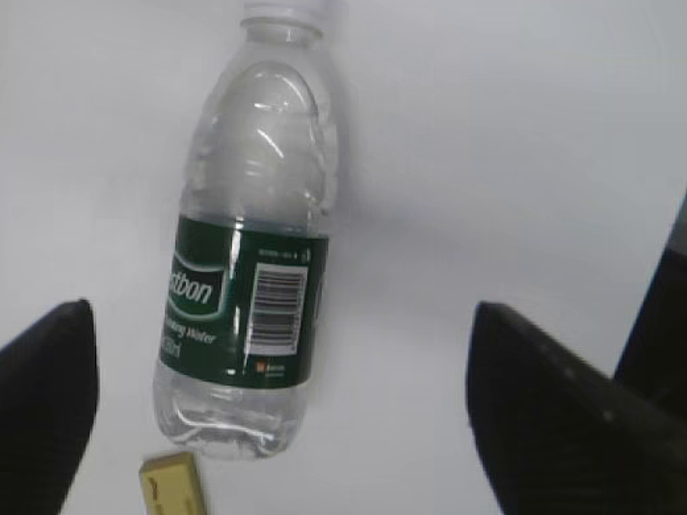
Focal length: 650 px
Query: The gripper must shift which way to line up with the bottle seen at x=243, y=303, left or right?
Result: left
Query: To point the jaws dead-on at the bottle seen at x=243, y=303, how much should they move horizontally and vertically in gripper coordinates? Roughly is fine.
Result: left 0.01 m / down 0.05 m
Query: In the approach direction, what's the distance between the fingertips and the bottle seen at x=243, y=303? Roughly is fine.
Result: 0.09 m
